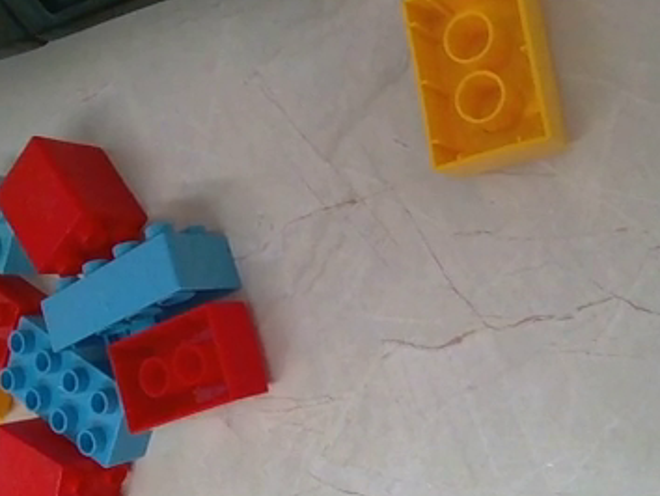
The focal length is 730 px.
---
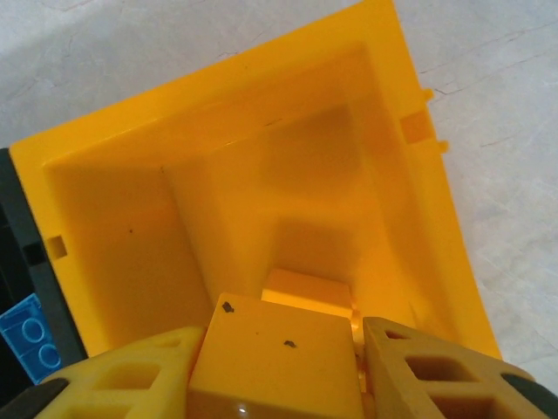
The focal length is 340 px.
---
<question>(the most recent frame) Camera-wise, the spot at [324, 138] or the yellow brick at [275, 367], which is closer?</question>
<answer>The yellow brick at [275, 367] is in front.</answer>
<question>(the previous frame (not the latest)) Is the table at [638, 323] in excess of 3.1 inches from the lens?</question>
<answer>Yes</answer>
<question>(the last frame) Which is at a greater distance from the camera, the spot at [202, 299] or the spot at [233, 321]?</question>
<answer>It would be the spot at [202, 299].</answer>
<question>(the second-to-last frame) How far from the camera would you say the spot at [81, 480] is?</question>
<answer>That's 10.0 inches.</answer>
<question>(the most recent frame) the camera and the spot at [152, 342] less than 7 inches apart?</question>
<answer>Yes</answer>
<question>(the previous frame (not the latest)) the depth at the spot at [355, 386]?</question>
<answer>I'd say 9.0 inches.</answer>
